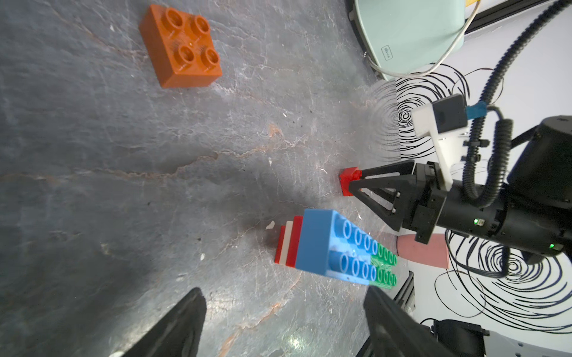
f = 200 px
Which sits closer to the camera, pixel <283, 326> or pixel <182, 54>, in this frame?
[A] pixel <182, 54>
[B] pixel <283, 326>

A

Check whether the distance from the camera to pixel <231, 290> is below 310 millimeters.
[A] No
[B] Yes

B

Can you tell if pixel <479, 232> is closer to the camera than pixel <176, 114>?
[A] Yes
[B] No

B

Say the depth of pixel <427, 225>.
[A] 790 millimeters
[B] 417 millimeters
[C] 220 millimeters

C

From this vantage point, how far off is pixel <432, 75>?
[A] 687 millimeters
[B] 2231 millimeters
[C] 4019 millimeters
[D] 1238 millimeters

A

